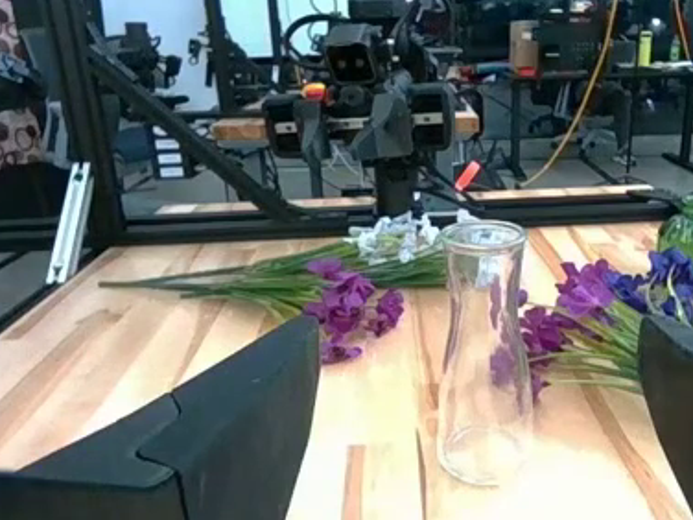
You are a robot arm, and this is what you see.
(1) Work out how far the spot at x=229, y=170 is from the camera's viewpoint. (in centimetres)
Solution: Roughly 75.1 cm.
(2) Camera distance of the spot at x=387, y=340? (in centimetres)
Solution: Roughly 50.4 cm.
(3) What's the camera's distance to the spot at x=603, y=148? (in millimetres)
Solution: Roughly 3479 mm.
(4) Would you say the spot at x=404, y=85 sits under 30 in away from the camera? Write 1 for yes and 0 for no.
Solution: 1
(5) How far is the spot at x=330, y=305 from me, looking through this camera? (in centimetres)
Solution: Roughly 48.8 cm.
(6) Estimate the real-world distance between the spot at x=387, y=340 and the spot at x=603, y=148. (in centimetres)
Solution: Roughly 343.7 cm.
